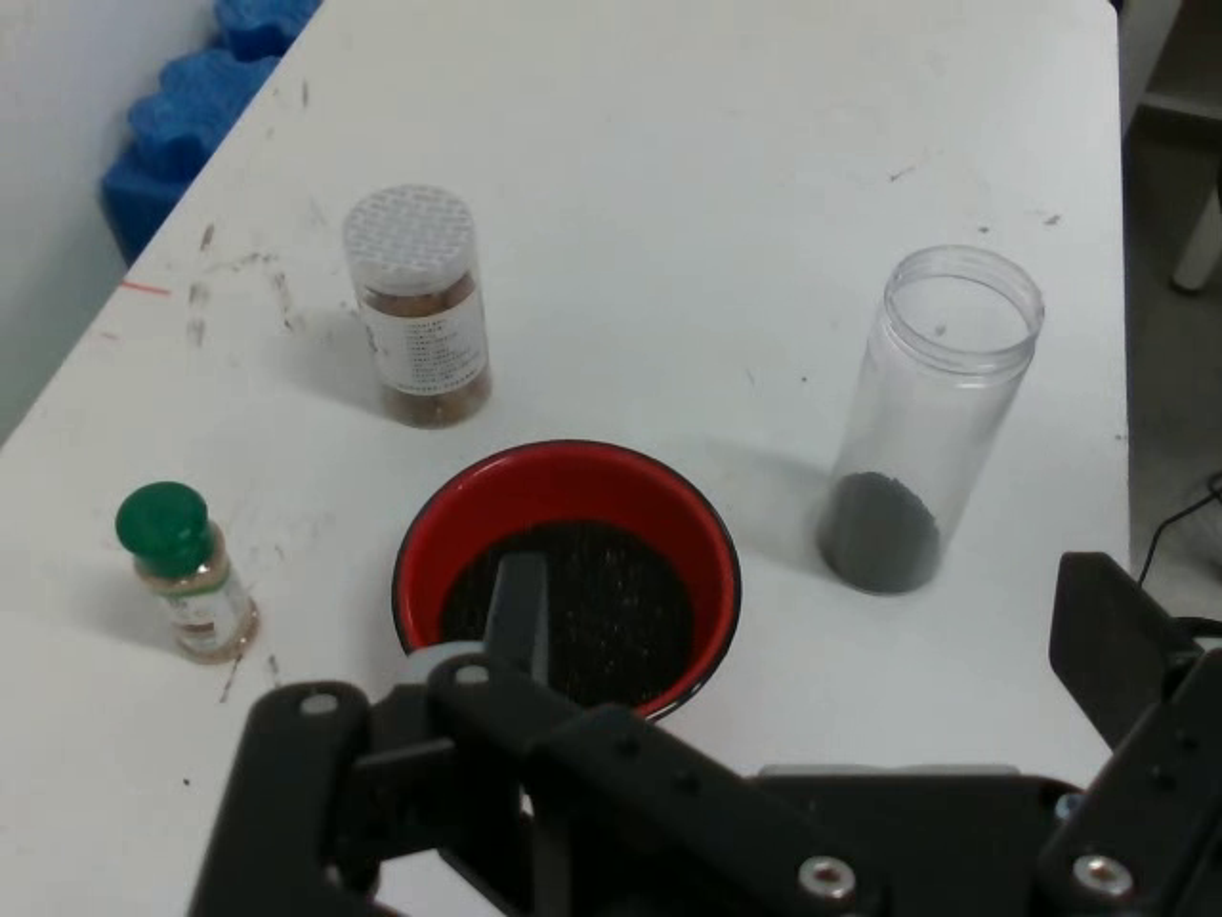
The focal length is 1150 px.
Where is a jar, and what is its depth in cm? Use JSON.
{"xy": [409, 237], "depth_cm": 56.2}
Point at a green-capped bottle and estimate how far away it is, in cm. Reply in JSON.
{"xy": [163, 524], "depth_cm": 48.0}
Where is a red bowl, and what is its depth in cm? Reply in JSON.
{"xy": [566, 478], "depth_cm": 56.8}
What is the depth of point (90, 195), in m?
0.895
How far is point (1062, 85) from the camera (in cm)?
83.0
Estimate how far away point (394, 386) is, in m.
0.619
